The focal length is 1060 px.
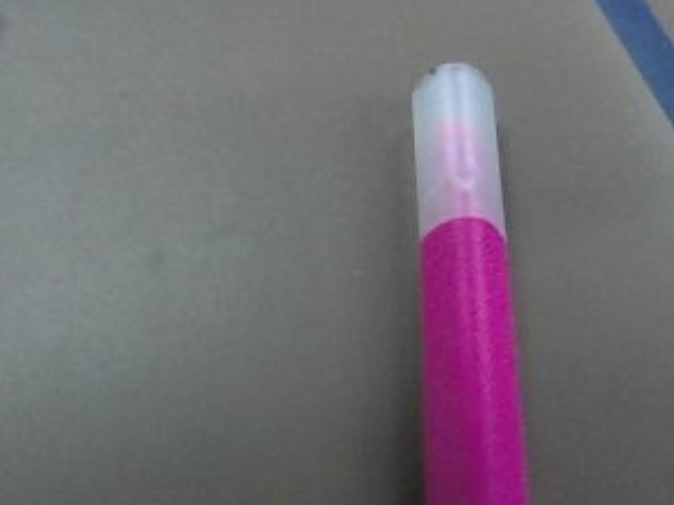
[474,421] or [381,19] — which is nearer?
[474,421]

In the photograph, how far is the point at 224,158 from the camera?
210 mm

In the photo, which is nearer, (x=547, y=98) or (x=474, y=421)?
(x=474, y=421)

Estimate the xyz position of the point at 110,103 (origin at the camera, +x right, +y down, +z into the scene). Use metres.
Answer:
(-0.046, -0.030, 0.218)

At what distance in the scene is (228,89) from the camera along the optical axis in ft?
0.719

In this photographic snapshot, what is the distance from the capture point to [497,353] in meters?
0.171

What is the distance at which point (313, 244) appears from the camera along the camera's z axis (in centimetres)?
19.8

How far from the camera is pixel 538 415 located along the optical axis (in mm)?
177

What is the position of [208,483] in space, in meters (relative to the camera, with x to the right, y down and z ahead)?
(-0.021, 0.038, 0.173)

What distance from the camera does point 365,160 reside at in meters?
0.208

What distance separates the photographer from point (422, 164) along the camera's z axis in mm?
197

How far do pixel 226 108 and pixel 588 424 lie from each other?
3.77 inches

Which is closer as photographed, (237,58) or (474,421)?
(474,421)

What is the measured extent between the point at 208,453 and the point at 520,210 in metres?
0.074

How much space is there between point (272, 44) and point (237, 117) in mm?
20

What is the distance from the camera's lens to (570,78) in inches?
8.58

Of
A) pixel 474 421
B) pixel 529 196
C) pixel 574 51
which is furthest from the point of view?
pixel 574 51

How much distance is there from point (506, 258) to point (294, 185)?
0.045 metres

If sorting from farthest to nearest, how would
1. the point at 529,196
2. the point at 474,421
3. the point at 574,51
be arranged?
1. the point at 574,51
2. the point at 529,196
3. the point at 474,421

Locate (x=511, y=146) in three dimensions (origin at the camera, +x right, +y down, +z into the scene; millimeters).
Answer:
(34, -21, 209)

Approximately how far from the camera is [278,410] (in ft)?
0.589

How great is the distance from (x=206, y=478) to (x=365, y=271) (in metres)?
0.048

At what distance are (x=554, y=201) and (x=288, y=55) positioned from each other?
64mm
